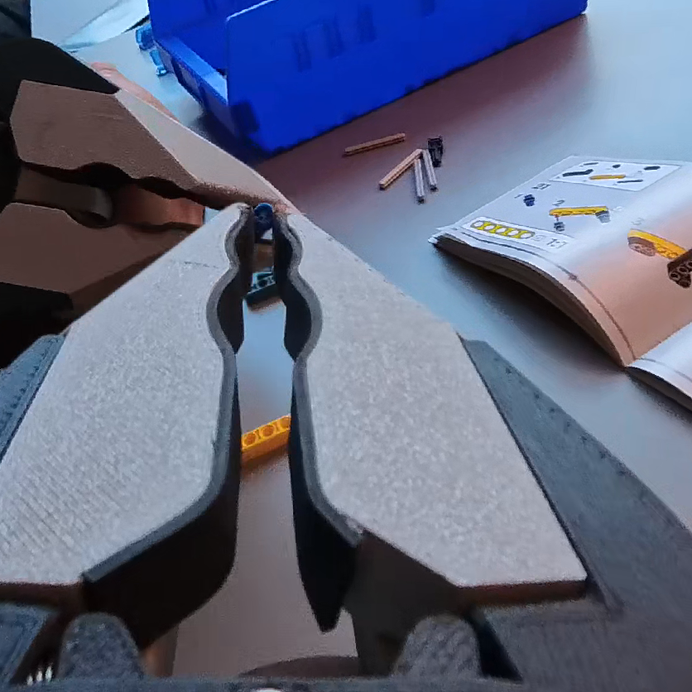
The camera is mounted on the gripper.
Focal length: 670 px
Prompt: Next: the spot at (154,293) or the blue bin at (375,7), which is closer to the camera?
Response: the spot at (154,293)

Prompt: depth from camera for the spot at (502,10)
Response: 17.9 inches

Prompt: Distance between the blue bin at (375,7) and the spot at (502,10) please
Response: 4.1 inches

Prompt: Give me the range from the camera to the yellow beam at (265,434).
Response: 10.8 inches

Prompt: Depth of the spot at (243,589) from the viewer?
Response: 9.4 inches

